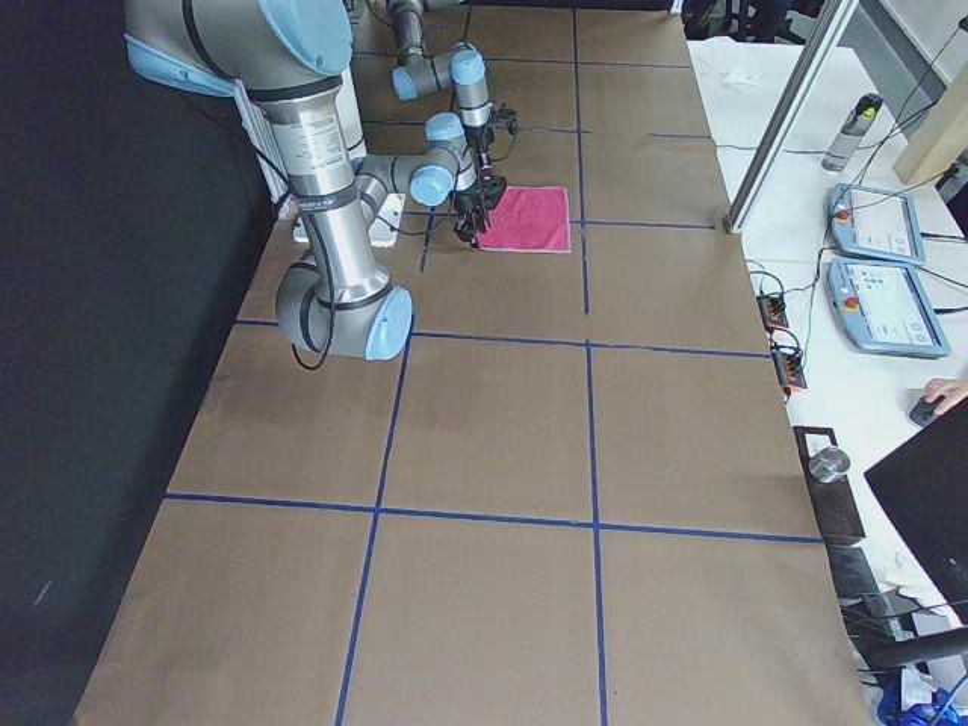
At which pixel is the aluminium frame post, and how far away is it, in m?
(835, 23), 1.015 m
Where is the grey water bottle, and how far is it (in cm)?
(861, 117), 162.1 cm
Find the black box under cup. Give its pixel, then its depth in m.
(837, 515), 1.052 m
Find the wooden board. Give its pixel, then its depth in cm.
(940, 136), 159.5 cm
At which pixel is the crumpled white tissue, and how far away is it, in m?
(740, 76), 2.038 m
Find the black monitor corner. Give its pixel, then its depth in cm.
(923, 484), 88.0 cm
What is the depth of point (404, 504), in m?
1.03
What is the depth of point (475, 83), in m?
1.29
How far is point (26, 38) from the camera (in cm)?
72.6
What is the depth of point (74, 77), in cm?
82.5
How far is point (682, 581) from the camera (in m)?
0.95
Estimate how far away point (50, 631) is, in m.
0.91
